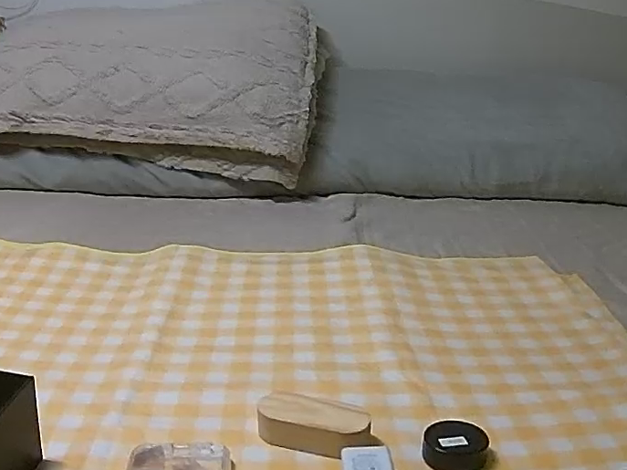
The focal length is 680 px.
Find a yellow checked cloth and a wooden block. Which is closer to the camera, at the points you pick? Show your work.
Yellow checked cloth: at (166, 343), depth ≈ 64.3 cm
Wooden block: at (288, 422), depth ≈ 49.0 cm
Depths: 49.0 < 64.3
Closer to the camera: wooden block
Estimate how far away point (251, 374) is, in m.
0.60
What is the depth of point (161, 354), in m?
0.62
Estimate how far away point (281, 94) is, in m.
1.10
